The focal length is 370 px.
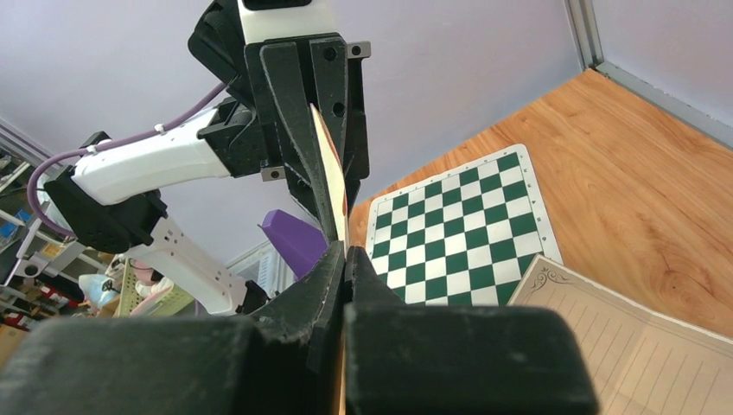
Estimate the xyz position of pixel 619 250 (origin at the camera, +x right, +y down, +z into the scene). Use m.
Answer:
(0.328, 0.057, 0.469)

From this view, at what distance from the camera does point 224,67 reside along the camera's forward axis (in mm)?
301

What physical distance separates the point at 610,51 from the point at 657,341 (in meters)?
0.552

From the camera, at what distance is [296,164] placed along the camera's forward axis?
9.64 inches

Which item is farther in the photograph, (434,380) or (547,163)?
(547,163)

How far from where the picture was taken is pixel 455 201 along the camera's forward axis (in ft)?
2.252

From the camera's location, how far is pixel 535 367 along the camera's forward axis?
30 mm

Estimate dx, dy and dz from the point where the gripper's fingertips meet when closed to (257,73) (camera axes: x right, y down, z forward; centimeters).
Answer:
(-5.9, -9.9, 7.8)

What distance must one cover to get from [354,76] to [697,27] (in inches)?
19.62

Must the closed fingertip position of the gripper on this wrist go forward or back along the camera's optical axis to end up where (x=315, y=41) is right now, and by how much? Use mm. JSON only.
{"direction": "forward", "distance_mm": 66}

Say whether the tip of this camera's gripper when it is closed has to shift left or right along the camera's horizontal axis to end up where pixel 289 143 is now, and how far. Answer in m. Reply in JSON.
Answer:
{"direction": "left", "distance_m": 0.042}

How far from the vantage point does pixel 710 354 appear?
0.343m

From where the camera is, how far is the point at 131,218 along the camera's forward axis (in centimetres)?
47.5

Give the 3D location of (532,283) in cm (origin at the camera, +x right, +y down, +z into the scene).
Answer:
(20.4, 9.4, 44.5)

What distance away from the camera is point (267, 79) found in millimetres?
218

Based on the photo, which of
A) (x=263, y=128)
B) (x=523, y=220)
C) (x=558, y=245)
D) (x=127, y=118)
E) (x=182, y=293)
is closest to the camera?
(x=263, y=128)

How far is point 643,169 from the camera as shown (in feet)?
1.703

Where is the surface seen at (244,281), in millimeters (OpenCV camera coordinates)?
(-206, 132, 643)

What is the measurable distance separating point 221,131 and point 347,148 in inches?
5.74

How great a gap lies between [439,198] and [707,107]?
1.357 feet

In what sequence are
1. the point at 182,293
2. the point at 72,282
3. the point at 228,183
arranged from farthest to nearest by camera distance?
the point at 72,282 > the point at 182,293 > the point at 228,183

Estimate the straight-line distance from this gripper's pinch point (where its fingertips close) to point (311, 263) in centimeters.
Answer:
51.3

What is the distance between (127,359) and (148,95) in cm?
80.5

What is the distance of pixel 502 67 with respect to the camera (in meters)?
0.744

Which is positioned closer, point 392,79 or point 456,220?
point 456,220

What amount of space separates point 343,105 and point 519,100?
27.12 inches

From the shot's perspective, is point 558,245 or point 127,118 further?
point 127,118
